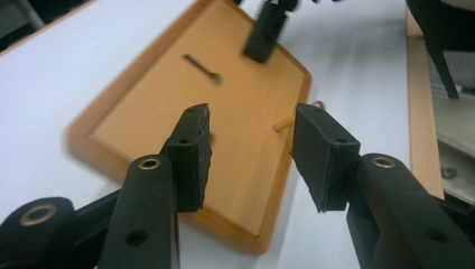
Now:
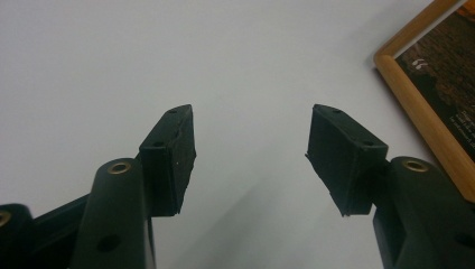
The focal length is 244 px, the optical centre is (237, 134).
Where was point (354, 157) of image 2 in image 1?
on the gripper
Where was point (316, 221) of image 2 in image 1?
out of view
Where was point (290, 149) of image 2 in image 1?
hidden
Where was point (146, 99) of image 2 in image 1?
out of view
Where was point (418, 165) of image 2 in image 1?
on the gripper
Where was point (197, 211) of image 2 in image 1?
out of view
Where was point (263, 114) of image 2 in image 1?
hidden
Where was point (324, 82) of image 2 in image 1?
hidden
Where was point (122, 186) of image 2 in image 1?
on the gripper
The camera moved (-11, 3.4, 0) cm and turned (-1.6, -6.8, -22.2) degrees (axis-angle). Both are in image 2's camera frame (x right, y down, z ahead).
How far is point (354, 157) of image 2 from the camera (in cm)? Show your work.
In image 1: it moves with the camera, so can't triangulate
Depth ≈ 7.8 cm
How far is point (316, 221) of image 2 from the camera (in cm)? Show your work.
In image 1: out of view, so can't triangulate
Depth ≈ 13.7 cm
